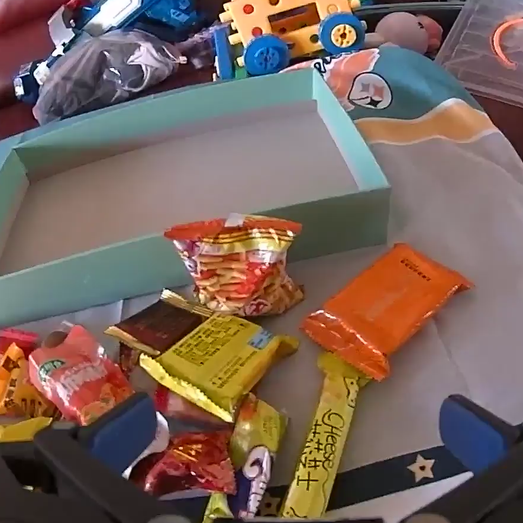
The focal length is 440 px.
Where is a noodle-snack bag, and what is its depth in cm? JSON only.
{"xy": [242, 262], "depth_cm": 27.5}
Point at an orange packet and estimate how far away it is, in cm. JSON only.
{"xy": [390, 297], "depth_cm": 29.0}
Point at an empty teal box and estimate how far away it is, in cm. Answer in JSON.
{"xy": [168, 280], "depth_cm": 33.3}
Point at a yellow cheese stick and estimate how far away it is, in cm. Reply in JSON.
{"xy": [322, 451], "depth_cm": 23.0}
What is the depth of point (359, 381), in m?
0.264
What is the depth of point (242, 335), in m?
0.277
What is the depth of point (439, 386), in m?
0.267
